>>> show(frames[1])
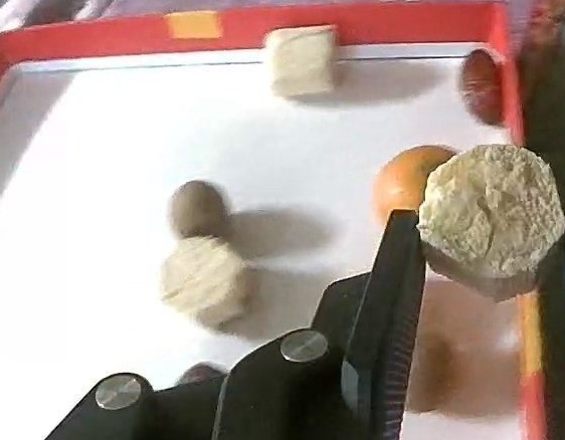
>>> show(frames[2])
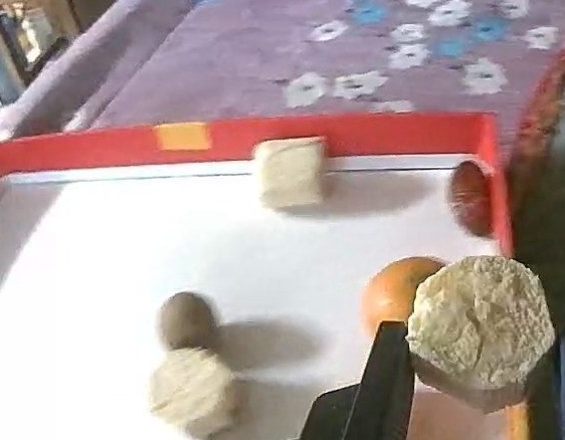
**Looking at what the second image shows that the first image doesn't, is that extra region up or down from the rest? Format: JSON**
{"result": "up"}

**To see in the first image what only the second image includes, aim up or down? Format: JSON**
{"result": "up"}

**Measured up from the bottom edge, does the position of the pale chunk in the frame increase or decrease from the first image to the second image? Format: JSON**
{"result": "decrease"}

